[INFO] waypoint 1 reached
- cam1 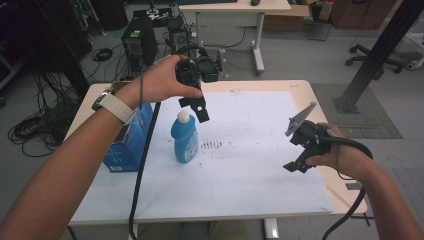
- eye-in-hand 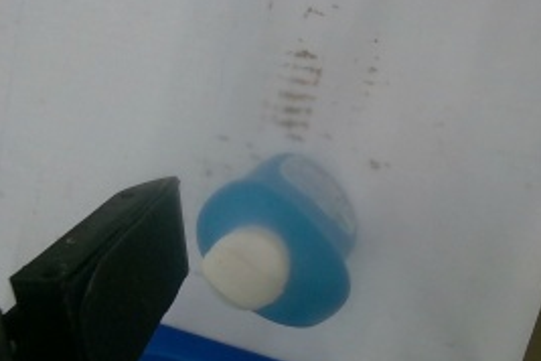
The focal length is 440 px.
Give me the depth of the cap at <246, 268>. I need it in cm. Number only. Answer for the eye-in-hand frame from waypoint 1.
17.1

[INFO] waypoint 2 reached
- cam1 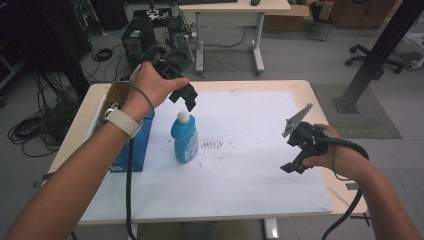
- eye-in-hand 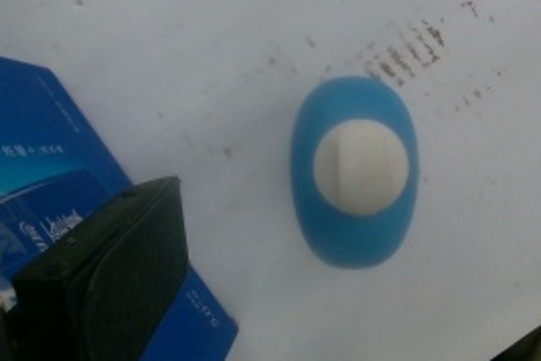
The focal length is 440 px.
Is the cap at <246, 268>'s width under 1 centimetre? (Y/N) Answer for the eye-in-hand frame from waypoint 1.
N

